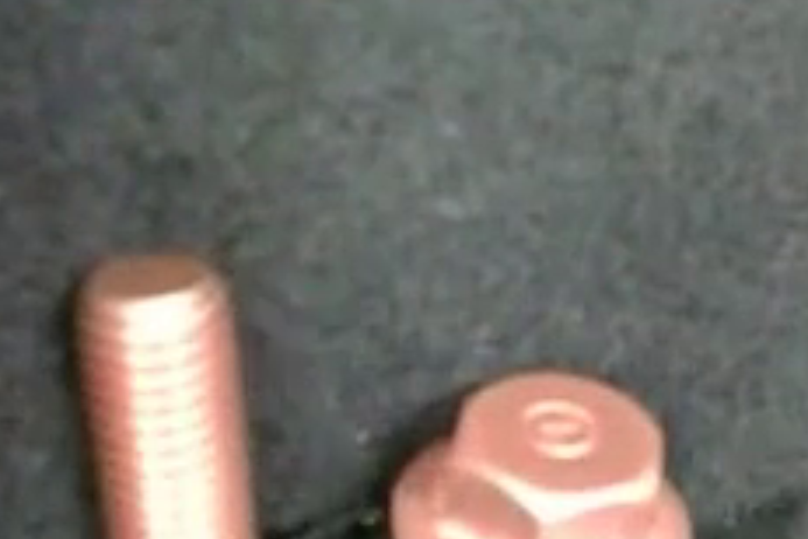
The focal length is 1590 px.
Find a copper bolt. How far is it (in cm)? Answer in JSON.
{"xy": [159, 362], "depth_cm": 10.3}
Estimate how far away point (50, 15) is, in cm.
9.5
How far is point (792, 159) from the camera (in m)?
0.12
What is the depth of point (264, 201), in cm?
10.5
